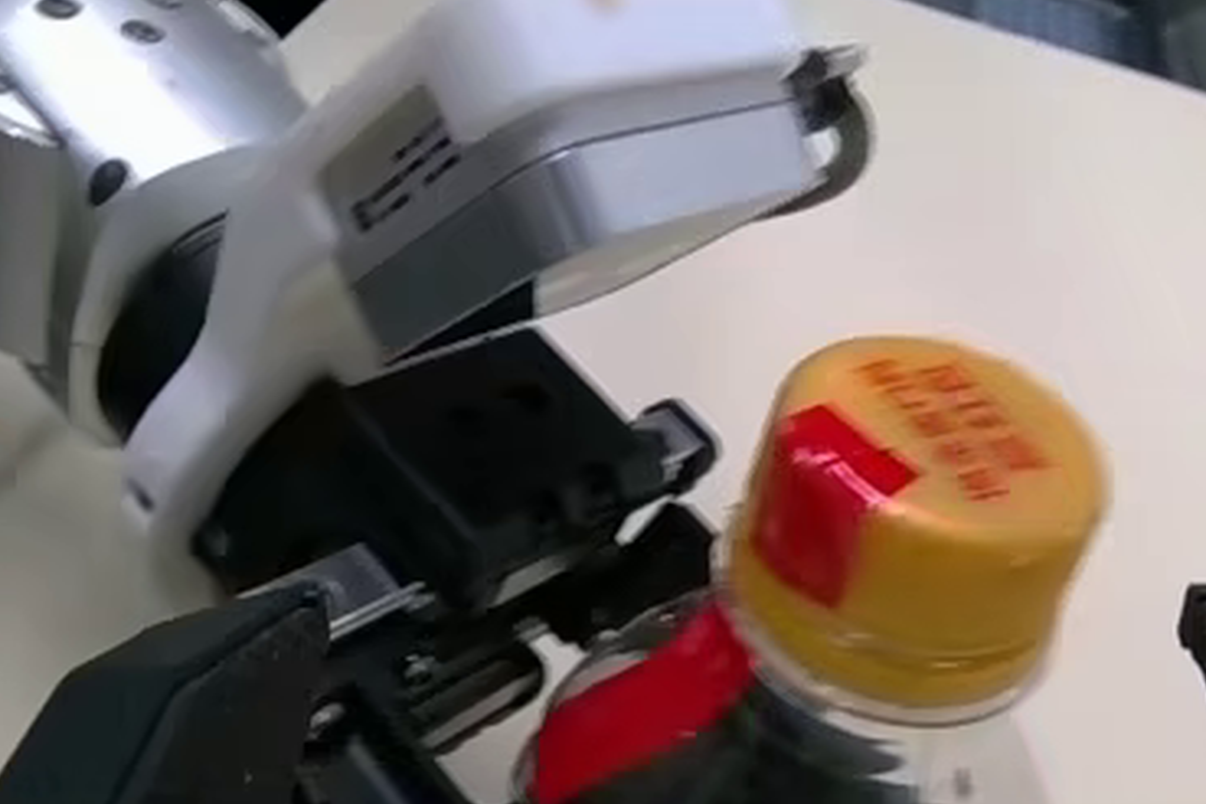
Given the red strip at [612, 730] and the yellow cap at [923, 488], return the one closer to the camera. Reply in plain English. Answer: Pretty sure it's the yellow cap.
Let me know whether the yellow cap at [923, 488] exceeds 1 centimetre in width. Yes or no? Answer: Yes
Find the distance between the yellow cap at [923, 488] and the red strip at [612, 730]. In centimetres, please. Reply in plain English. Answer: My estimate is 4.8 centimetres.
